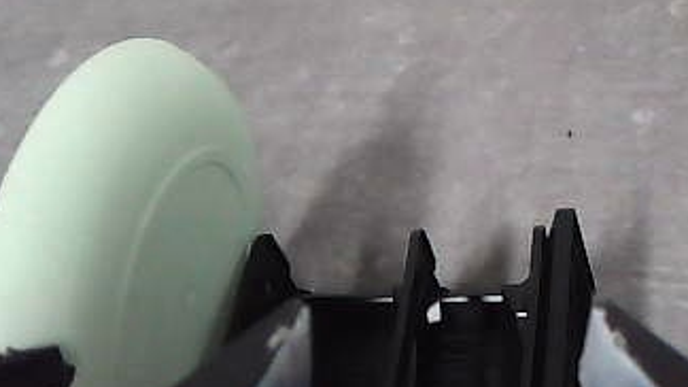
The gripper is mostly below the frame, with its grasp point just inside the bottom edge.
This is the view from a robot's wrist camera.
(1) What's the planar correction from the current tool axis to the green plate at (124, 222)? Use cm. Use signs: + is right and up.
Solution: -10.5, -6.4
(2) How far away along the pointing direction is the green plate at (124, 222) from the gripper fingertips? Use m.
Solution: 0.174
